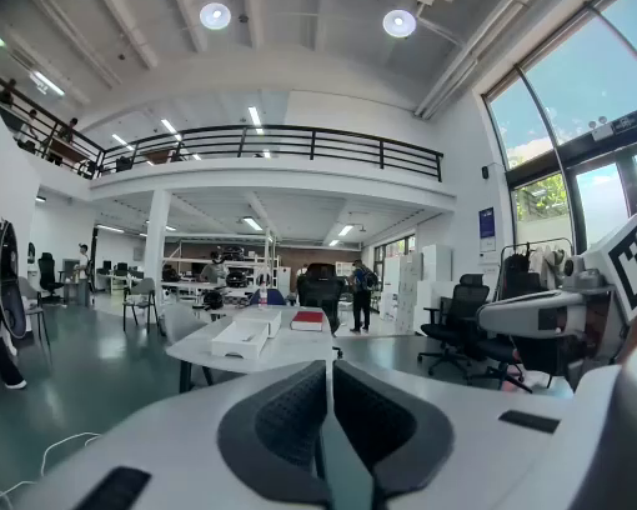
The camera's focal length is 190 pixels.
the spot at pixel <399, 210> or the spot at pixel <492, 180> farther away: The spot at pixel <399, 210>.
depth diff the spot at pixel <376, 310> - the spot at pixel <315, 101>: 2.6 meters.
the box at pixel <240, 336> depth (from camera): 0.8 meters.
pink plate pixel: Not in the image.
